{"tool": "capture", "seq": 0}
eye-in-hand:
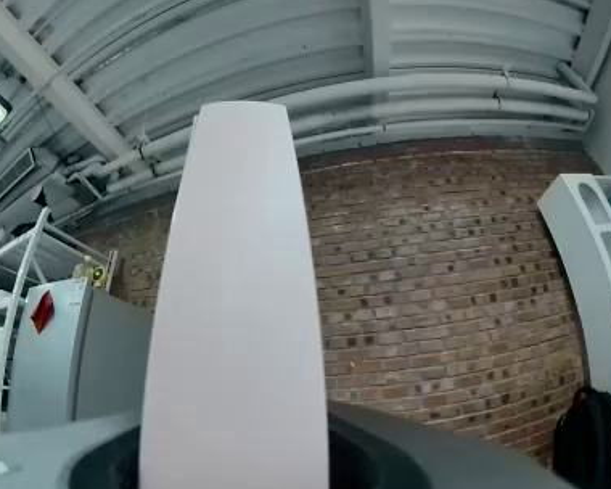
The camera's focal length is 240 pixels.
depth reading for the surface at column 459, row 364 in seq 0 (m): 1.0
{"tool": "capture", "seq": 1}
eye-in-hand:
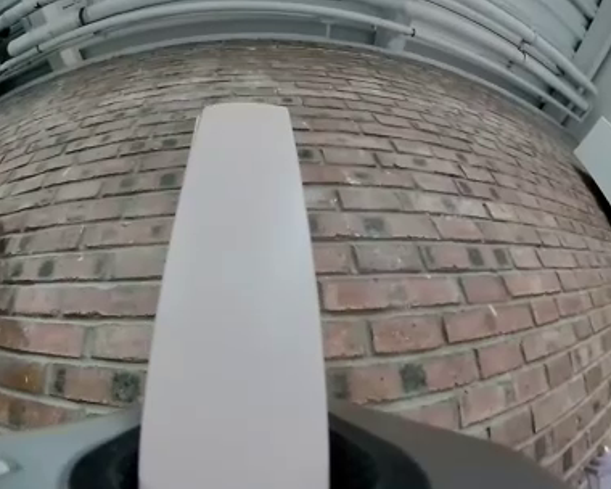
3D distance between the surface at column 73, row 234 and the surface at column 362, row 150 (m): 0.6
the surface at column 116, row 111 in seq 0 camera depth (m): 1.4
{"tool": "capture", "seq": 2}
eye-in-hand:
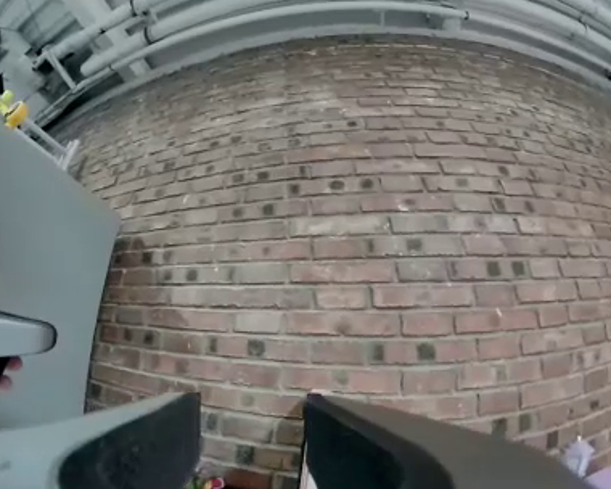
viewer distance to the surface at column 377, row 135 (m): 0.7
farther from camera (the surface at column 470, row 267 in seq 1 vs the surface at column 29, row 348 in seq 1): surface at column 470, row 267 in seq 1
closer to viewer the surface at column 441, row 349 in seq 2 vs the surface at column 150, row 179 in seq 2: surface at column 441, row 349 in seq 2
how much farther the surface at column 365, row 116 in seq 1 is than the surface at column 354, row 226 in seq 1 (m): 0.2
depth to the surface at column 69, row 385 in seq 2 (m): 0.3
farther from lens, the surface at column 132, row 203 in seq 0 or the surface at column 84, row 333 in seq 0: surface at column 132, row 203 in seq 0
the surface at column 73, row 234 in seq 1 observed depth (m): 0.3
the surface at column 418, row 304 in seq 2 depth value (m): 0.5
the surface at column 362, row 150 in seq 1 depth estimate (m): 0.5
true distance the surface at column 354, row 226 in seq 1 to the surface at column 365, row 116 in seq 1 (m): 0.4
